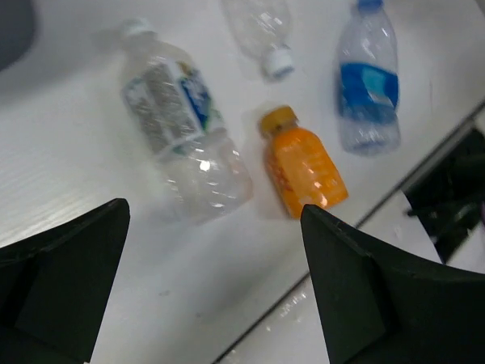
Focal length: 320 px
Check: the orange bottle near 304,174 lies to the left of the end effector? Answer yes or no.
No

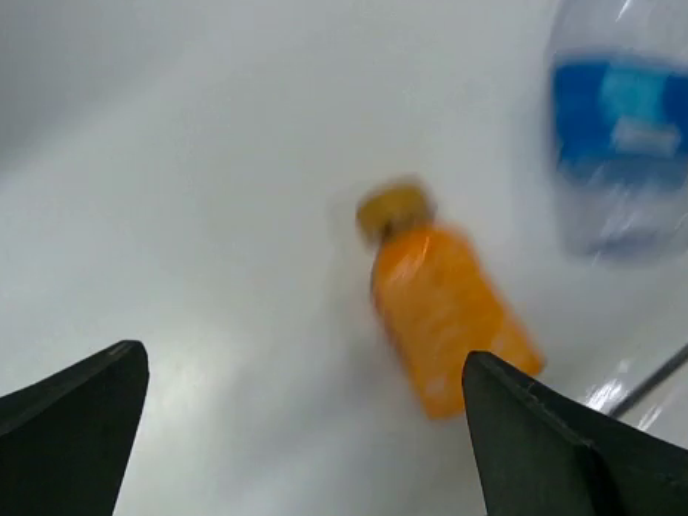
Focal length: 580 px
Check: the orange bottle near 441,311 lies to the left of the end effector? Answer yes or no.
No

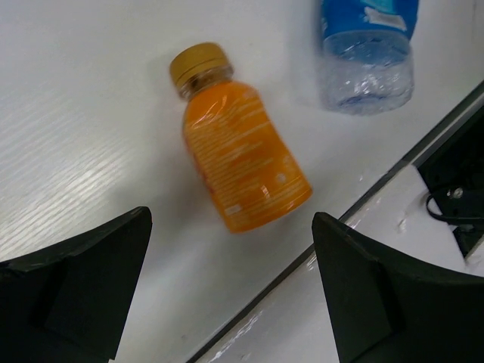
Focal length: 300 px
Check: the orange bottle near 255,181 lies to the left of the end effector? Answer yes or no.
No

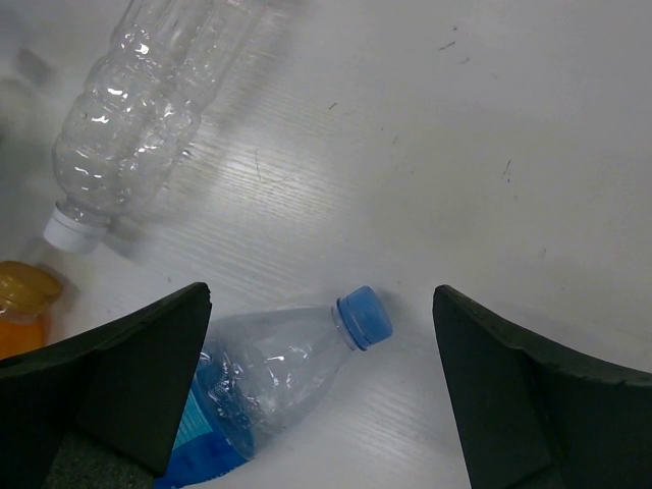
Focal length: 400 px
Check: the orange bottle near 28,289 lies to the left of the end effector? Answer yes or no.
Yes

